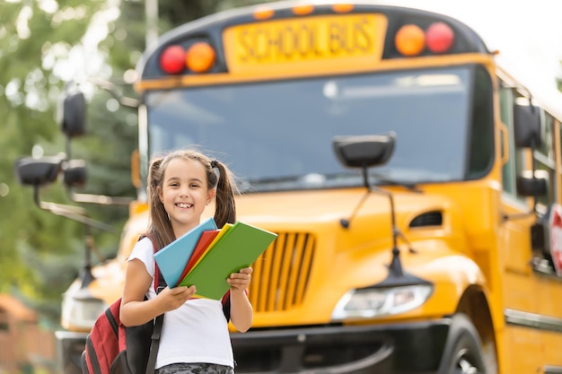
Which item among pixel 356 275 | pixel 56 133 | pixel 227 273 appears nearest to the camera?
pixel 227 273

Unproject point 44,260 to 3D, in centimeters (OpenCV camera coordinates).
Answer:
(-298, 93, 2575)

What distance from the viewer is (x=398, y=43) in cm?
1001

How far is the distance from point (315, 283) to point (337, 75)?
1.84 m

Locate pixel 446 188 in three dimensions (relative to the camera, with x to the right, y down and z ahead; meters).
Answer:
(0.78, 0.01, 9.66)

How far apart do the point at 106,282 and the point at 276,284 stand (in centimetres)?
111

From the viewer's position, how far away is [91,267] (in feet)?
32.3

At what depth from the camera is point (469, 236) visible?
953cm

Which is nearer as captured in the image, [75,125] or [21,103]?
[75,125]

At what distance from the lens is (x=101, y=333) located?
535 centimetres

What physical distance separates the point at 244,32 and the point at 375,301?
2479 millimetres

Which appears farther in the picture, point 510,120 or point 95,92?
point 95,92

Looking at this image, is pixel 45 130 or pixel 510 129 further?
pixel 45 130

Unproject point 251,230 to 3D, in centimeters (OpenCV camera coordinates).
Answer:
(-7, 11, 500)

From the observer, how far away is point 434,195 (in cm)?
956

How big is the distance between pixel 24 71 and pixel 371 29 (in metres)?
18.3

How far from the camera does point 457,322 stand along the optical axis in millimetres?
8588

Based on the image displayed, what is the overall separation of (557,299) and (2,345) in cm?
1414

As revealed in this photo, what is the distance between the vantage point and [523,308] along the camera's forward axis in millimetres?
10334

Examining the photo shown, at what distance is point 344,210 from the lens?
921 cm

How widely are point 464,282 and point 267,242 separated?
3.60m

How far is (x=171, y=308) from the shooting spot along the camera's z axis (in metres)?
5.05

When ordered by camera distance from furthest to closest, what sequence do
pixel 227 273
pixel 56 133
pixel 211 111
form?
pixel 56 133 > pixel 211 111 > pixel 227 273
